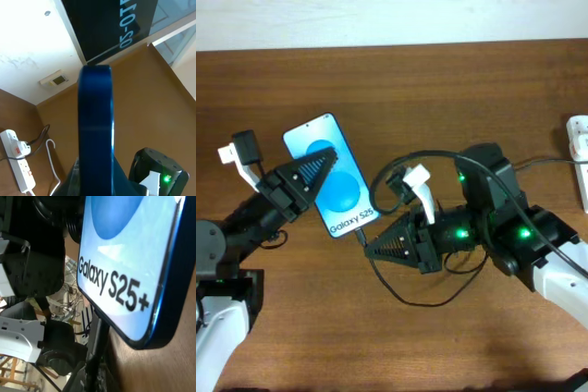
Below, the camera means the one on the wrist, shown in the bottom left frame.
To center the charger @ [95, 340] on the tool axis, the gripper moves 0.001 m right and 0.022 m up.
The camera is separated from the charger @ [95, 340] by 0.081 m.
